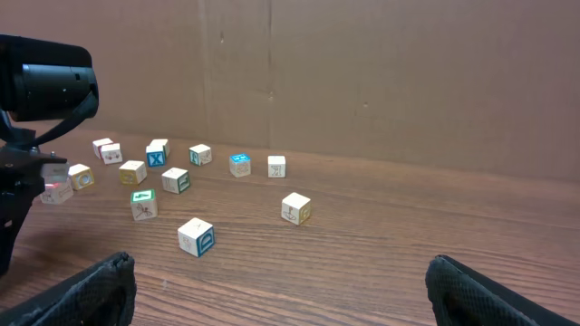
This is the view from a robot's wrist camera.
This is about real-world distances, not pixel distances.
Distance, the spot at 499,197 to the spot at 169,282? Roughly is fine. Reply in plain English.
I get 52 cm.
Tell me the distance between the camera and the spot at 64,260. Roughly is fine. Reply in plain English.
34 cm, roughly.
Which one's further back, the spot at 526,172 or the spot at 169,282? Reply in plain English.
The spot at 526,172 is the farther one.
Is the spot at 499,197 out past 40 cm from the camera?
Yes
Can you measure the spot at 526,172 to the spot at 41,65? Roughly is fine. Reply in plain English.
Estimated: 75 cm.
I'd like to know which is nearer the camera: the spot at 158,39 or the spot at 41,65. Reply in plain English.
The spot at 41,65, I think.
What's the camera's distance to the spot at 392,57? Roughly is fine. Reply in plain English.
Maybe 53 cm.
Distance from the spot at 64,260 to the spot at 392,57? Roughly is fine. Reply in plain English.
Approximately 58 cm.
